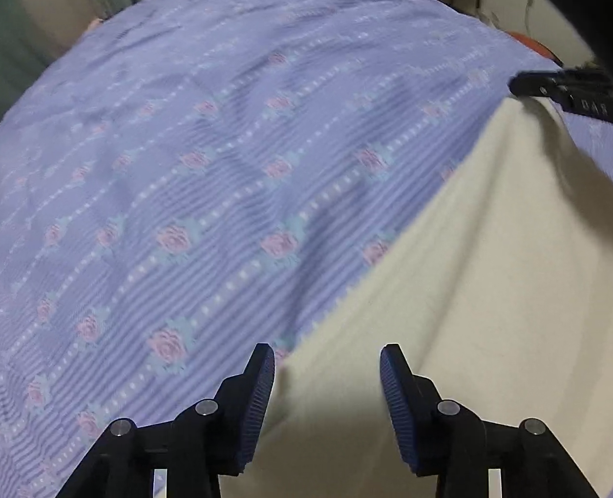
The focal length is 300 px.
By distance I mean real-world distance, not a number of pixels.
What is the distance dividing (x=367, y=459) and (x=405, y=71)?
1.071 feet

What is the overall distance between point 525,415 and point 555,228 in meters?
0.139

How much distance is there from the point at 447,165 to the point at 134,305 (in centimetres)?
24.0

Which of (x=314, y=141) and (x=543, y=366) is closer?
(x=543, y=366)

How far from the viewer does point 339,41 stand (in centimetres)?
28.6

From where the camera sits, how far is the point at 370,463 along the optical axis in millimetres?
123

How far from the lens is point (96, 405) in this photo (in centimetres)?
14.5

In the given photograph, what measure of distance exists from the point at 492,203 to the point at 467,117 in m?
0.097

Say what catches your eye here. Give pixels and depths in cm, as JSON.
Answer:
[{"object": "cloth", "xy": [532, 136], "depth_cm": 20.7}, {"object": "purple flowered bedspread", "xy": [183, 188], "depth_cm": 20.5}]

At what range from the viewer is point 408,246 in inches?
6.83

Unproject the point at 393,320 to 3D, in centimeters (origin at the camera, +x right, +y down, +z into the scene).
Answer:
(4.8, 3.8, 15.6)

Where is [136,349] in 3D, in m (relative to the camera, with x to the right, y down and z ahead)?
(-0.109, 0.060, 0.159)

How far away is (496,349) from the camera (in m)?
0.142

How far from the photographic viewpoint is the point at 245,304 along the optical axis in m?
0.167

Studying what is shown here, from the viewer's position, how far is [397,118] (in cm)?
22.2

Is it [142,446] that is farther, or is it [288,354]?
[288,354]

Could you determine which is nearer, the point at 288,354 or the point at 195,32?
the point at 288,354

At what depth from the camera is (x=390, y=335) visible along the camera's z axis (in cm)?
15.2
